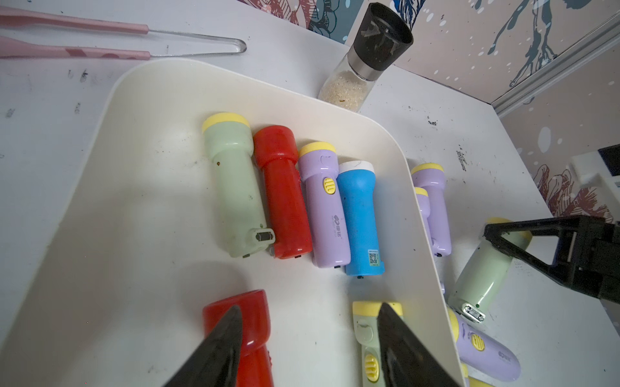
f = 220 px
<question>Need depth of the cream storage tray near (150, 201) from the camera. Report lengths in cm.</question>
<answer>18.7 cm</answer>
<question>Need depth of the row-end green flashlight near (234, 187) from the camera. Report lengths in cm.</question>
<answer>18.7 cm</answer>
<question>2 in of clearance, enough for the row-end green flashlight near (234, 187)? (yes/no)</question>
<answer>Yes</answer>
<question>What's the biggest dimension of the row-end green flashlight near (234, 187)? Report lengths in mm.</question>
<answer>124 mm</answer>
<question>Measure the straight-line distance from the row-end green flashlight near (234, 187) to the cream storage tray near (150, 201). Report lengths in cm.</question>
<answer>7.3 cm</answer>
